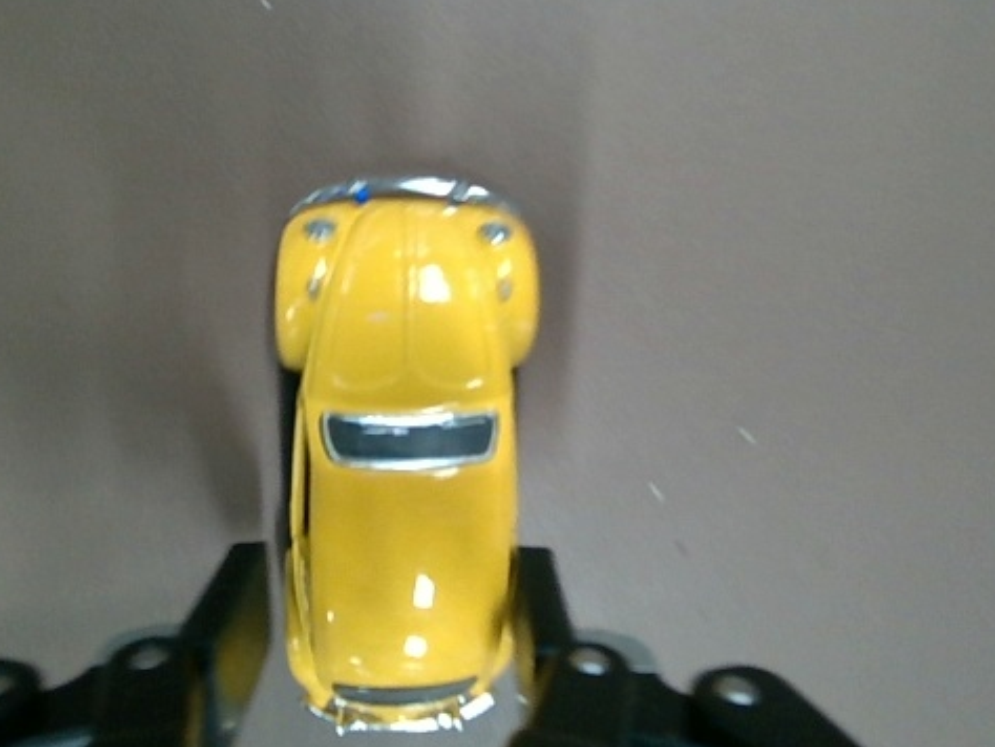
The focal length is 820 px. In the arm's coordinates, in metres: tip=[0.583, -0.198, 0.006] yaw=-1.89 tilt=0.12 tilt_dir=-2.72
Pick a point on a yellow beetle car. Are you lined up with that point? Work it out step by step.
Yellow beetle car: pixel (408, 296)
Going straight down, the gripper lands at: (394, 590)
Gap right in the image ~ 0.003 m
Gap up in the image ~ 0.065 m
Image right, in the arm's axes = (cos(yaw), sin(yaw)) = (cos(-1.89), sin(-1.89)) = (-0.314, -0.949)
Image up, in the arm's axes = (-sin(yaw), cos(yaw)) = (0.949, -0.314)
Move = gap right * image right + gap up * image up = 0.003 * (-0.314, -0.949) + 0.065 * (0.949, -0.314) = (0.061, -0.023) m
New position = tip + move = (0.583, -0.198) + (0.061, -0.023) = (0.644, -0.221) m
Length of the move = sqrt(0.061**2 + (-0.023)**2) = 0.065 m
Lined up (within 0.02 m)? 0.065 >= 0.02, so no
